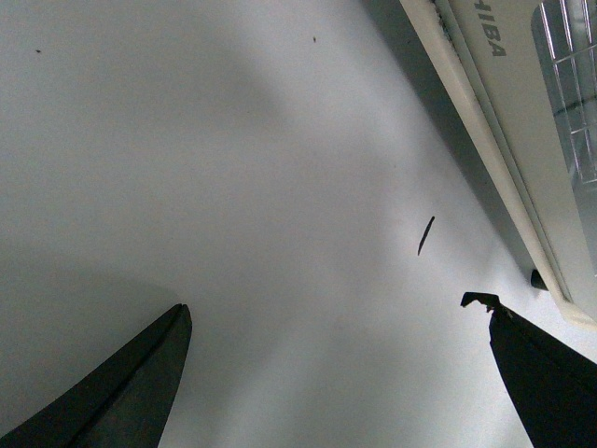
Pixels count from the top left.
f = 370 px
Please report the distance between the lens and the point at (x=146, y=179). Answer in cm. 9.2
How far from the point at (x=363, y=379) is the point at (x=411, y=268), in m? 0.056
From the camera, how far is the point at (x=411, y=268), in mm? 178
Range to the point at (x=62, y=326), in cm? 8.3
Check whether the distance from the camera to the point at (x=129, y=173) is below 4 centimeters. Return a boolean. false
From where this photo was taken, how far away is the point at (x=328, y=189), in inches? 5.3
